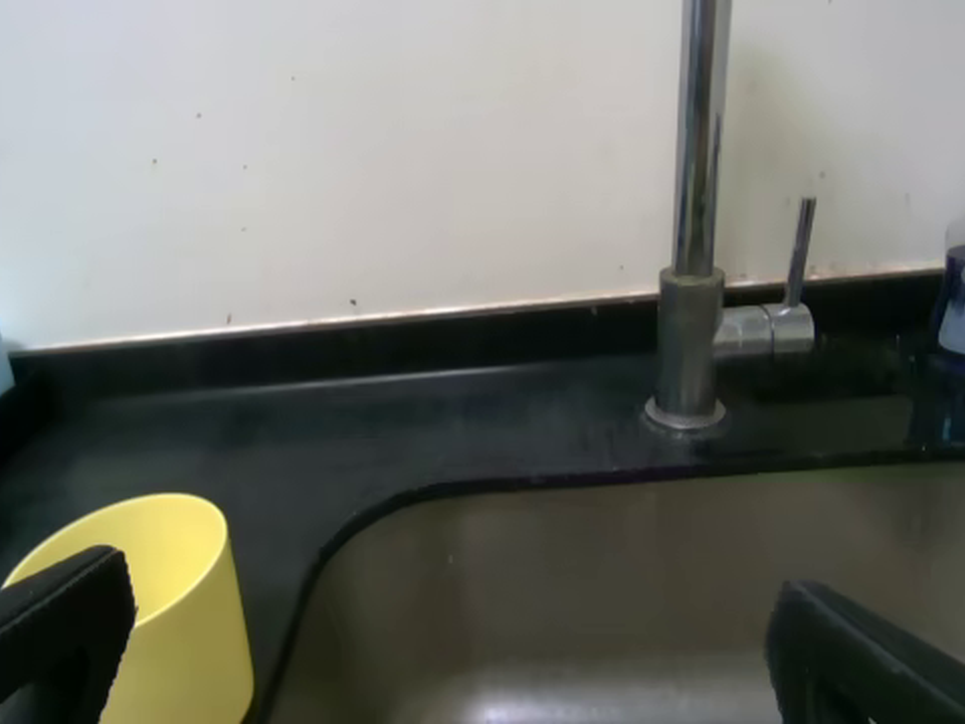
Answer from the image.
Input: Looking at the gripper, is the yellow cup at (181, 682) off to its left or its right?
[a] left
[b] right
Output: a
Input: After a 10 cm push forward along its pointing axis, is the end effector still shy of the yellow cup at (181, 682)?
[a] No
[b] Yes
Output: a
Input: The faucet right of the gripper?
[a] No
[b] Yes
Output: b
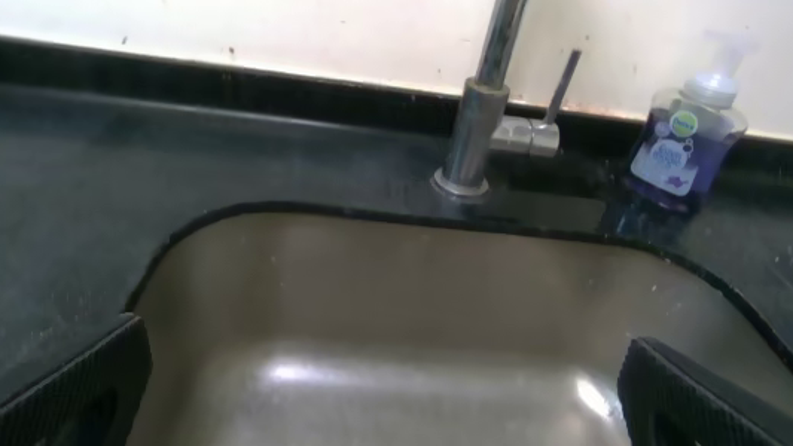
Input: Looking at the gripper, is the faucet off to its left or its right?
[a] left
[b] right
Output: b
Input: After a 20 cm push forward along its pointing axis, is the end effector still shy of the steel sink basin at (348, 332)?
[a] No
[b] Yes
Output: b
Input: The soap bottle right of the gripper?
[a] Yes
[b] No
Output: a
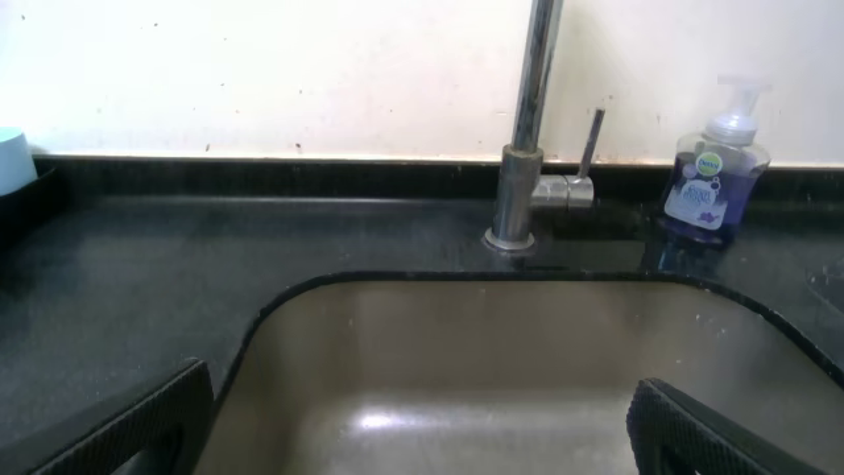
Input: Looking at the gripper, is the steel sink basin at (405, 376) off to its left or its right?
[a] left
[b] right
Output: a
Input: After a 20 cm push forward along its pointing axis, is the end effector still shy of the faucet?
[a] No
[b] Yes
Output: b
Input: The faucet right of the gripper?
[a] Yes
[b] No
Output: a
